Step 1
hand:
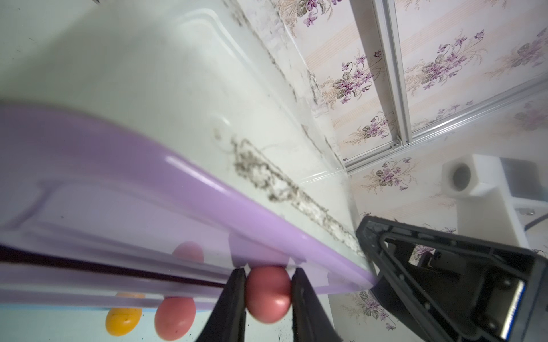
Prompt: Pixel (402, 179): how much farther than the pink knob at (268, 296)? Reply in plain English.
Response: I'd say 58.2cm.

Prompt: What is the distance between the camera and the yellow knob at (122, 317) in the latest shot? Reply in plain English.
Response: The depth is 16.7cm.

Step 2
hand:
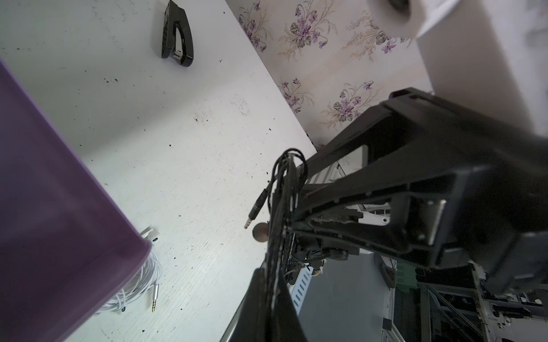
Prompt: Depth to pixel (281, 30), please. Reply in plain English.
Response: Its depth is about 53.9cm.

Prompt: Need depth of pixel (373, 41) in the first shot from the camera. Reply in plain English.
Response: I'd estimate 42.9cm.

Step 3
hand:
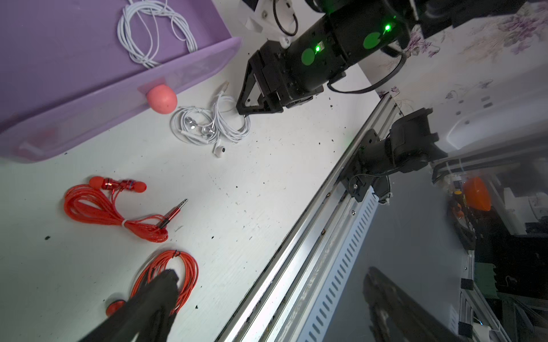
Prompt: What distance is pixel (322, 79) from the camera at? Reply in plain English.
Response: Looks like 21.0cm.

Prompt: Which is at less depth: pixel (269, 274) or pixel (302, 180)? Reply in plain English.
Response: Pixel (269, 274), by the look of it.

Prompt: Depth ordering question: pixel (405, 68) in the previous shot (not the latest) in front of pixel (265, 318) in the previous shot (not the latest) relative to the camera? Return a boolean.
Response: False

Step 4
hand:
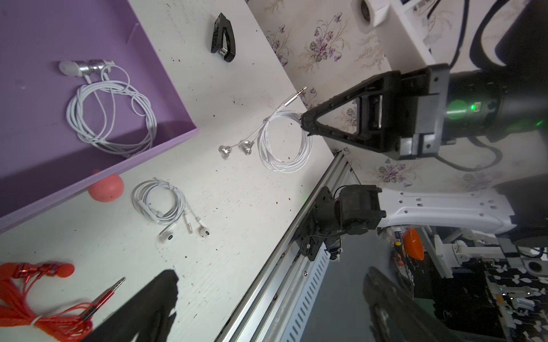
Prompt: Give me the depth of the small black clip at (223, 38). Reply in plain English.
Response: 43.5cm, roughly.

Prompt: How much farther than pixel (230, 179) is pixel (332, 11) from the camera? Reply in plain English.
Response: About 20.7cm further away.

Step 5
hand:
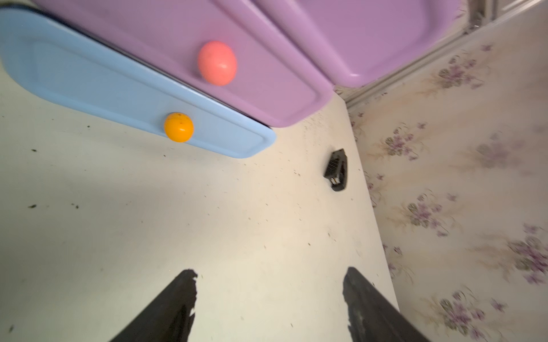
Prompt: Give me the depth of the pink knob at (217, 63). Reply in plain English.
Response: About 10.1cm.

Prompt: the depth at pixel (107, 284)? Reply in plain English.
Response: The camera is 13.9cm from pixel (107, 284).

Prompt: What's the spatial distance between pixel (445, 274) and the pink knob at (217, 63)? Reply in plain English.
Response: 70.5cm or so.

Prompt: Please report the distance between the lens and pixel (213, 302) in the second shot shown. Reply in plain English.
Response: About 30.0cm from the camera.

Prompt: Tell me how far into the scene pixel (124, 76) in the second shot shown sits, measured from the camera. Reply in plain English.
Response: 29.2cm or so.

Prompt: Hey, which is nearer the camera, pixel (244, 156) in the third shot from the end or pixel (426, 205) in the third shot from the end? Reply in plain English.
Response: Closer: pixel (244, 156) in the third shot from the end

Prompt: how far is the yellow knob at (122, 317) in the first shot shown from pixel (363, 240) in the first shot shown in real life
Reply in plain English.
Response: Best guess: 20.8cm.

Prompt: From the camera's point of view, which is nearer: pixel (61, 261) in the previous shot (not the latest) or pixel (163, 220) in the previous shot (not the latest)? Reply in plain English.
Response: Pixel (61, 261) in the previous shot (not the latest), by the look of it.

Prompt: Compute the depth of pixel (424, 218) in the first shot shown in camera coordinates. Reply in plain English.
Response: Looks like 58.6cm.

